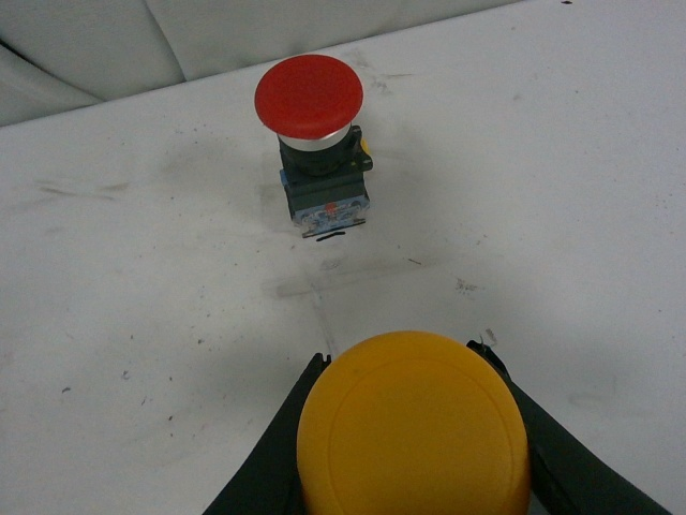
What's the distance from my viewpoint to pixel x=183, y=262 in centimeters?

20.5 cm.

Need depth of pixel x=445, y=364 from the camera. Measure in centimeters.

7.1 cm.

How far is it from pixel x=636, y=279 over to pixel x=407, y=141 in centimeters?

12.7 cm.

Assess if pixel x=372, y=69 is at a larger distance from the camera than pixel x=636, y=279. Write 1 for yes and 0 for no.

1

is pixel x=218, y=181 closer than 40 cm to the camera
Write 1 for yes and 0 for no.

1

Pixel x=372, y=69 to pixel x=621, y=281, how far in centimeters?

17.6 cm.

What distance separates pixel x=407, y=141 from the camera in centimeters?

22.9 cm.

